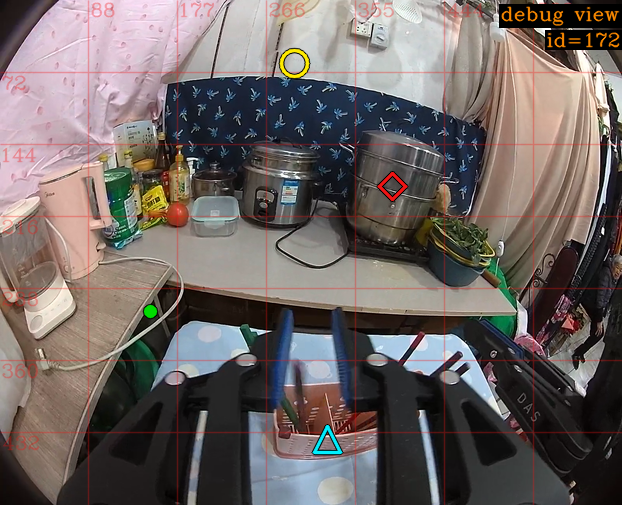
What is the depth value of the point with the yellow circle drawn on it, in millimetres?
790 mm
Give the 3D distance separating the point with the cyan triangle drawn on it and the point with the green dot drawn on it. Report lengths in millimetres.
535 mm
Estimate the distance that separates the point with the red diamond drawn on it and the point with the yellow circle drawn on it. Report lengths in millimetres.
724 mm
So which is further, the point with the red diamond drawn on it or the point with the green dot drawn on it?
the point with the red diamond drawn on it
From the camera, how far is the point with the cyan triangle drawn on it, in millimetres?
193 mm
